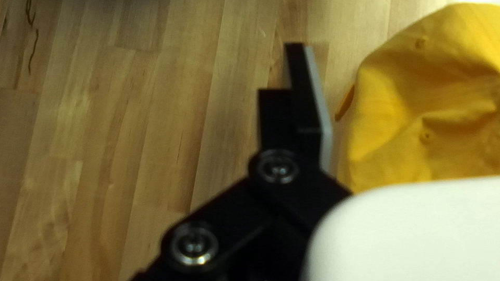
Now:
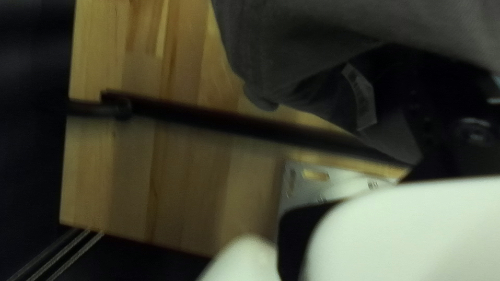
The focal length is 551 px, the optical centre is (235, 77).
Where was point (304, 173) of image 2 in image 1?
out of view
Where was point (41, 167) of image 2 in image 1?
out of view
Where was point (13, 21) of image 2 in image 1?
out of view
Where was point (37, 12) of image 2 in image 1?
out of view
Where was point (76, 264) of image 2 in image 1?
out of view
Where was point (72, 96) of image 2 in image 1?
out of view
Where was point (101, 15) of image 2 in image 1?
out of view
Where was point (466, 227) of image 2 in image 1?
on the gripper
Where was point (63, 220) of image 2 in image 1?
out of view
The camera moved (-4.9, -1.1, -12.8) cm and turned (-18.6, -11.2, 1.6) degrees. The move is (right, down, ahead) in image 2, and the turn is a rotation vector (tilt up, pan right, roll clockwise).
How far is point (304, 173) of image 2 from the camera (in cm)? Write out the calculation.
Match in image 1: out of view, so can't triangulate
Depth ≈ 59.2 cm
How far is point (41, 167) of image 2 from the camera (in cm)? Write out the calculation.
Match in image 1: out of view, so can't triangulate
Depth ≈ 83.5 cm
